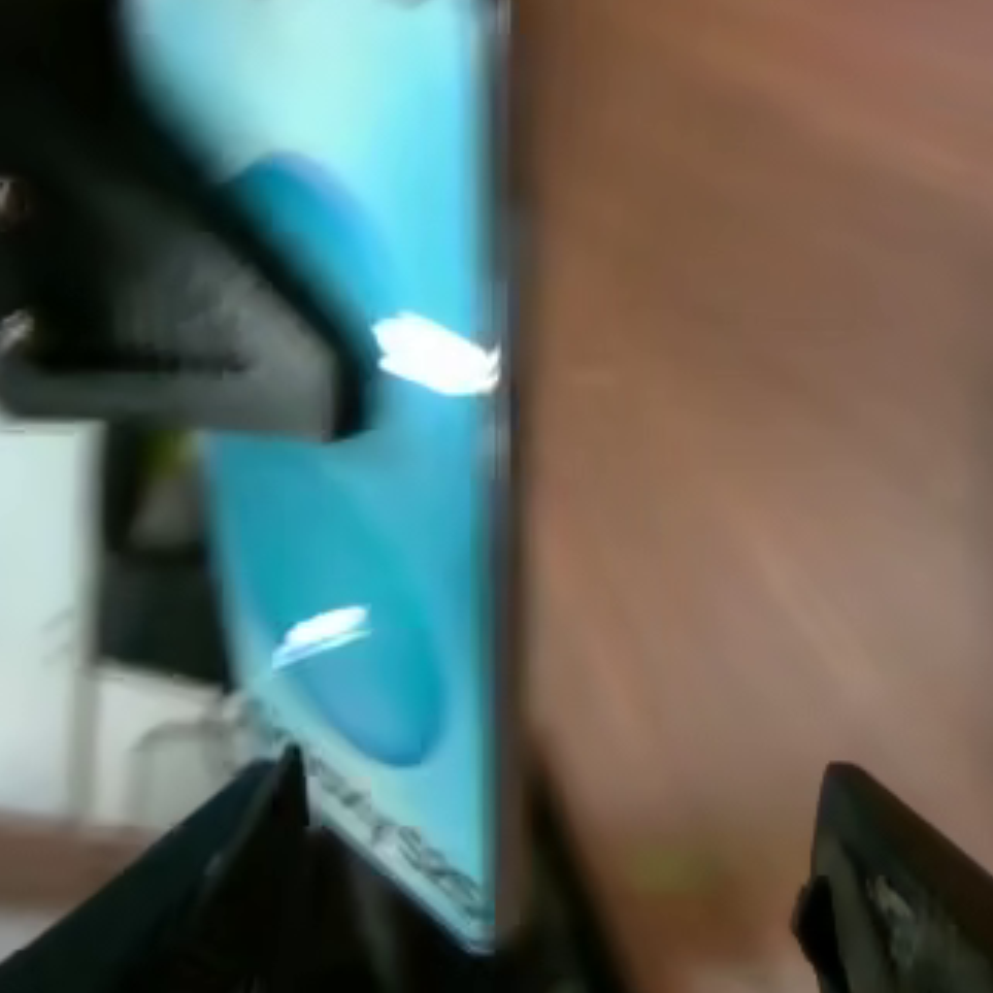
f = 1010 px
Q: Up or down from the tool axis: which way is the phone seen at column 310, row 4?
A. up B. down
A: A
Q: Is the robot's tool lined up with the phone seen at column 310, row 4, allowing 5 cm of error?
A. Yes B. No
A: B
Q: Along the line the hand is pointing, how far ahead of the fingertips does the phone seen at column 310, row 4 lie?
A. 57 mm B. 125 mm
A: A
